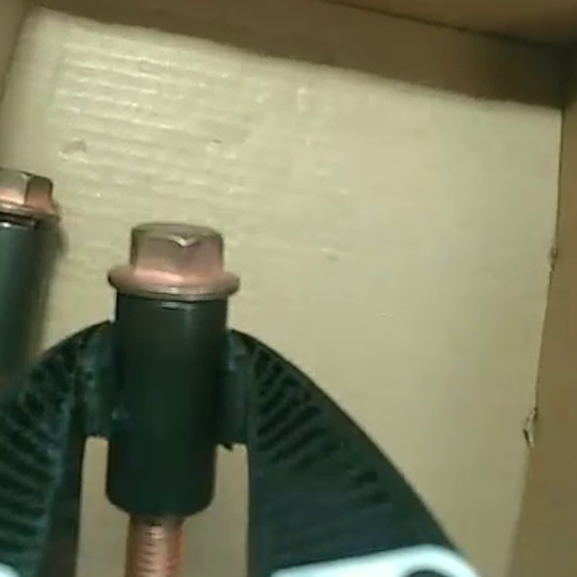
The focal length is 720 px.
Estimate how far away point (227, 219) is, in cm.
17.9
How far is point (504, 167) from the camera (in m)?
0.189
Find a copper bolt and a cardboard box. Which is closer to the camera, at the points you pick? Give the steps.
Copper bolt: pixel (175, 258), depth: about 11.3 cm
Cardboard box: pixel (427, 111), depth: about 18.8 cm
Comparison: 11.3 < 18.8
Closer: copper bolt
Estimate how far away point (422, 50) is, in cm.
19.0
